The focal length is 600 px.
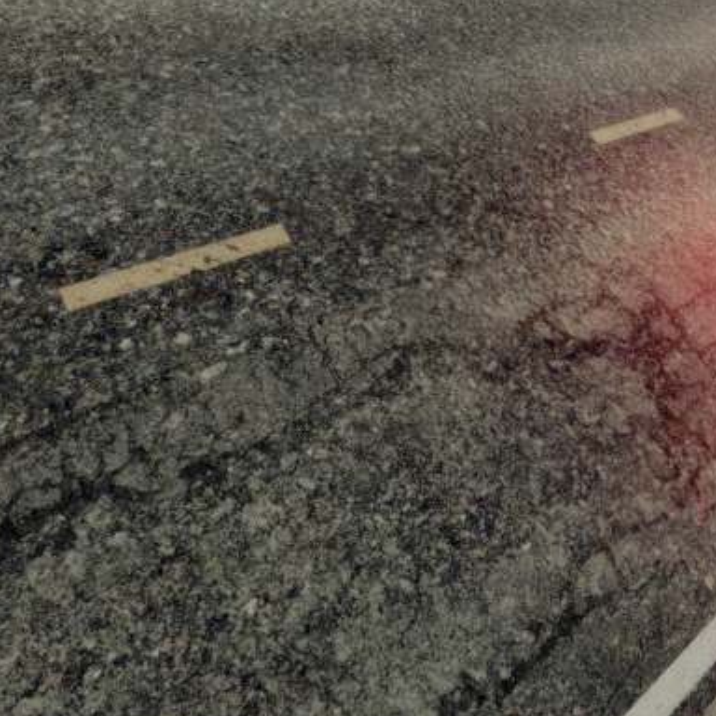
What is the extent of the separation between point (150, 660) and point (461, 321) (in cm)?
275

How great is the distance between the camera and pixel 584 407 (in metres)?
4.21

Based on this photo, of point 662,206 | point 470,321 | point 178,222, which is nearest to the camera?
point 178,222

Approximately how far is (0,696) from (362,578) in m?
1.69

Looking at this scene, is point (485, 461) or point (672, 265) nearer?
point (485, 461)

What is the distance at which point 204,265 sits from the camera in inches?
154

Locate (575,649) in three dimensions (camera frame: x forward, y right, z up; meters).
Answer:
(3.46, 1.23, -1.63)

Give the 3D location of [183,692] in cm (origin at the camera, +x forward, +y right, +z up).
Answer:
(287, -80, -152)

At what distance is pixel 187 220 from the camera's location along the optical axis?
159 inches

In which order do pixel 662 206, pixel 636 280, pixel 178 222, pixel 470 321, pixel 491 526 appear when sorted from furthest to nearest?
pixel 662 206, pixel 636 280, pixel 470 321, pixel 178 222, pixel 491 526

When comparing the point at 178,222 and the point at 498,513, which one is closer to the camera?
the point at 498,513

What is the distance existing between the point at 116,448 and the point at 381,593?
5.30 ft

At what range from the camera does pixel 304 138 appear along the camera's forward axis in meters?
4.72

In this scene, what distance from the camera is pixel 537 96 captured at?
19.3ft

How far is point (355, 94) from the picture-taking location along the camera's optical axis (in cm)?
516

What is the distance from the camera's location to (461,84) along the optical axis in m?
5.63

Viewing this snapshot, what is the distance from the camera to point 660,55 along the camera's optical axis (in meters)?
6.99

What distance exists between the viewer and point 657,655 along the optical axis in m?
3.59

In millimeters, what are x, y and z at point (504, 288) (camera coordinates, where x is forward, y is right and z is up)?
(4507, 1121, 548)

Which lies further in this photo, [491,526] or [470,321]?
[470,321]

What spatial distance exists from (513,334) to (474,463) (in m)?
1.07

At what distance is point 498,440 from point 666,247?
2.77 m

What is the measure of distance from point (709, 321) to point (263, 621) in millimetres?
4246
